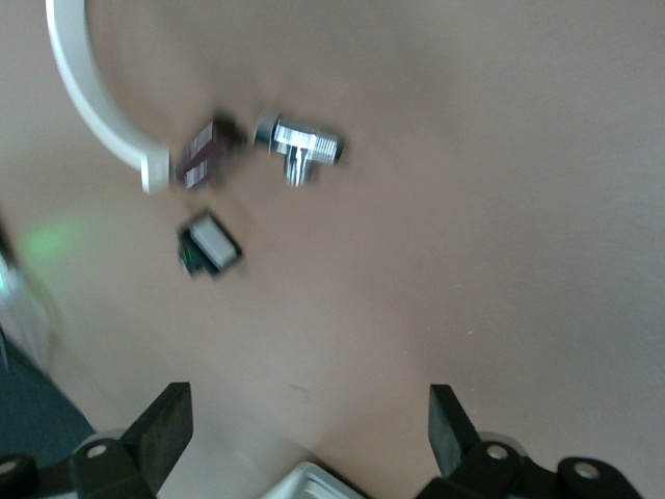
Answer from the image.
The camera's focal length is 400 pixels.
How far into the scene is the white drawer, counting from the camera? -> no white drawer in view
Tell me the distance from the viewpoint to the spot at pixel (264,397). -> about 45.1 cm
